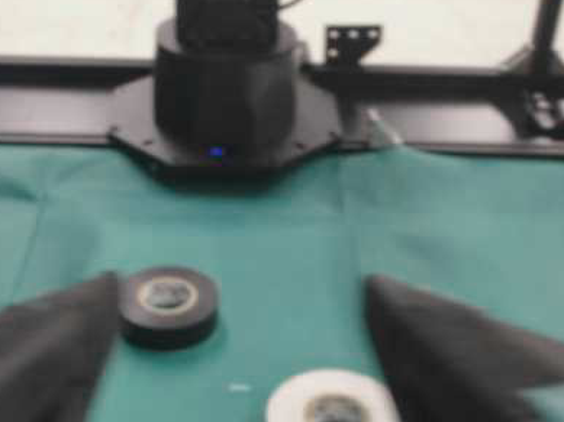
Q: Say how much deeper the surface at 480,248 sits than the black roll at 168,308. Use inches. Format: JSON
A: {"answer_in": 5.1}
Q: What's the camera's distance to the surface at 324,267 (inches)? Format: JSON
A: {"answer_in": 26.3}
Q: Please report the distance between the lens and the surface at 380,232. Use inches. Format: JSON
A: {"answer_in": 28.0}
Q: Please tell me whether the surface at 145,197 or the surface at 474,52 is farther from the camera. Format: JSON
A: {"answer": "surface at 474,52"}
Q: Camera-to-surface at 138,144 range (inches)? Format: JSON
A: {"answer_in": 29.3}
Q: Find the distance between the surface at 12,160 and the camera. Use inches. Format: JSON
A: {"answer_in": 29.7}
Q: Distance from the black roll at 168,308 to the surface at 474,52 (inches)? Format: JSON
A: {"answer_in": 95.9}
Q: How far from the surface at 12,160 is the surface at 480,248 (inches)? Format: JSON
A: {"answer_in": 15.1}
